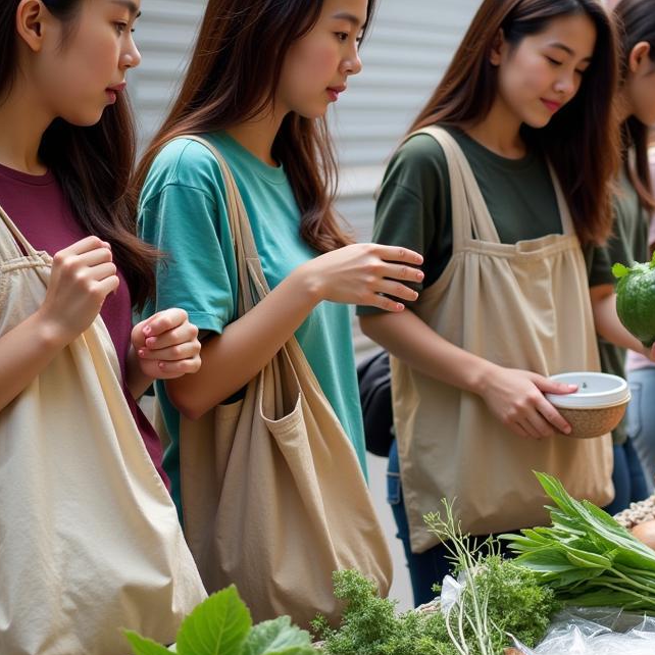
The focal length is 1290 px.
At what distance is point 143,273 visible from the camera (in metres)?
2.31

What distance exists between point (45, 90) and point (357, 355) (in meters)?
6.95

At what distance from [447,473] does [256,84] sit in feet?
3.36

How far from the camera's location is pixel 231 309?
236 cm

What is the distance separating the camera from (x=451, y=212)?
9.68ft

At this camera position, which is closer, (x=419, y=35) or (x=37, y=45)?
(x=37, y=45)

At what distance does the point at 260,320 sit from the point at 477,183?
35.4 inches

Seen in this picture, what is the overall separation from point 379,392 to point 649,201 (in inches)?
40.5

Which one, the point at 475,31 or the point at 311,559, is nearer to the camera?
the point at 311,559

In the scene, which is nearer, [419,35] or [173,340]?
[173,340]

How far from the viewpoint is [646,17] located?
12.2 ft

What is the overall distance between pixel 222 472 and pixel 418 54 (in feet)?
24.4

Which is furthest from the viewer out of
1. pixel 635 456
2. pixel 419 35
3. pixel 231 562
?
pixel 419 35

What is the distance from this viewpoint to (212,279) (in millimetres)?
2330

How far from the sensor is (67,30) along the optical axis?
203 cm

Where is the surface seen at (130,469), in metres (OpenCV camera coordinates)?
(-0.30, 0.22, 2.00)

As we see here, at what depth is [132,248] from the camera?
227cm

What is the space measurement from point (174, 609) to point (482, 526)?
1163 mm

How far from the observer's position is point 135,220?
2.37 meters

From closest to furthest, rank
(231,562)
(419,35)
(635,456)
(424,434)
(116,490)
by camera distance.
1. (116,490)
2. (231,562)
3. (424,434)
4. (635,456)
5. (419,35)

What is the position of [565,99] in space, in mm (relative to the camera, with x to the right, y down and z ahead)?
(555, -532, 2995)

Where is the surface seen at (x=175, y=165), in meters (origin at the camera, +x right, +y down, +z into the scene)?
(-0.28, -0.30, 2.37)

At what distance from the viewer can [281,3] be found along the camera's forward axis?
2.46 metres
